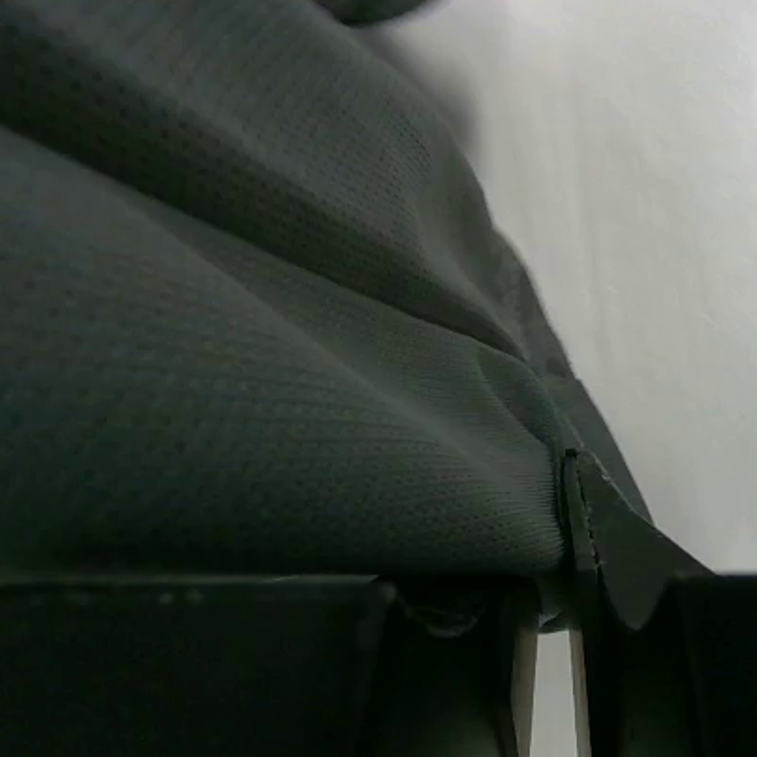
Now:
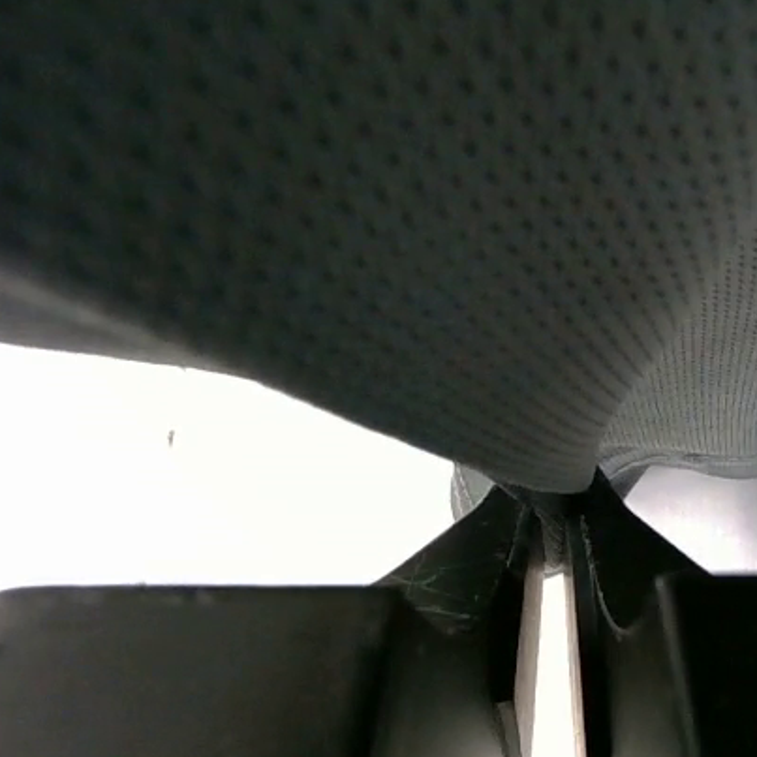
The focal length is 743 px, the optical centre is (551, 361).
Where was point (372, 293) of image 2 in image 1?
moved
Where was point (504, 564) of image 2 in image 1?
on the gripper
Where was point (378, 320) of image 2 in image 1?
moved
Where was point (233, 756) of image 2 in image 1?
on the gripper
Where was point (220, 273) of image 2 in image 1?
moved
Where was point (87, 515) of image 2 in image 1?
out of view
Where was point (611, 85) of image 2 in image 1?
moved
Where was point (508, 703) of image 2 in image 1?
on the gripper
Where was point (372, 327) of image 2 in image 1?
moved
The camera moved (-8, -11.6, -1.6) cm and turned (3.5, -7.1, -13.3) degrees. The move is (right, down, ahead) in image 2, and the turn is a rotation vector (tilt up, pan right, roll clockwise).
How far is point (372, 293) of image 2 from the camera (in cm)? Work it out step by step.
In image 1: it moved, so can't triangulate
Depth by eye ~ 7.7 cm
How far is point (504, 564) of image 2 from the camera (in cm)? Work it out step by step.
In image 1: it moves with the camera, so can't triangulate
Depth by eye ~ 8.8 cm
